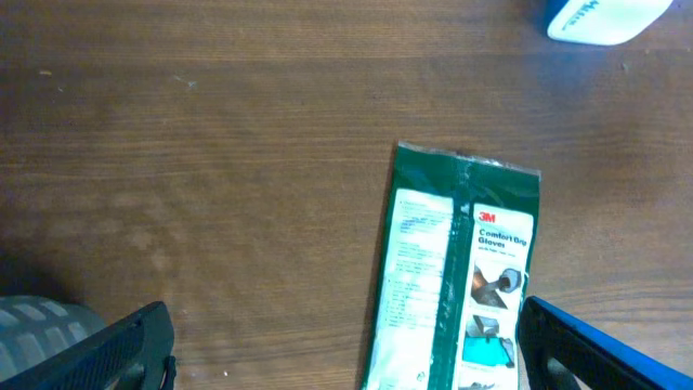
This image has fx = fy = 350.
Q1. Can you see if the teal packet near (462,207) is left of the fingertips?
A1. no

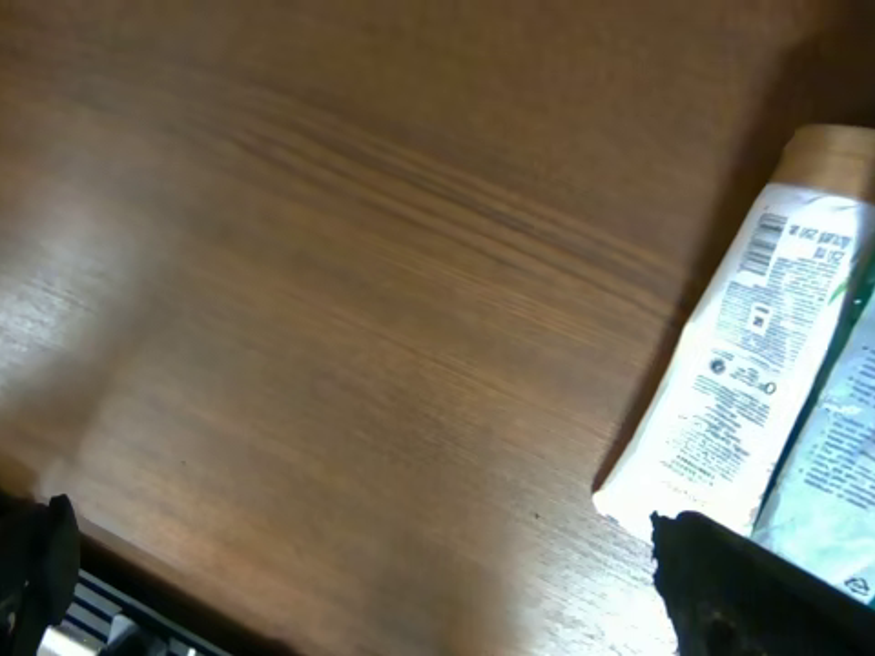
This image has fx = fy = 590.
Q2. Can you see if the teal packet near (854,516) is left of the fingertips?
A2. no

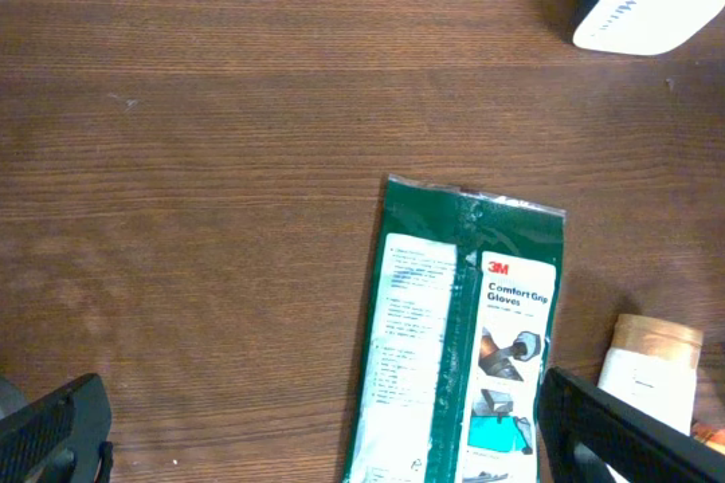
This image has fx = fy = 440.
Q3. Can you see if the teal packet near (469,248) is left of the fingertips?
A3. no

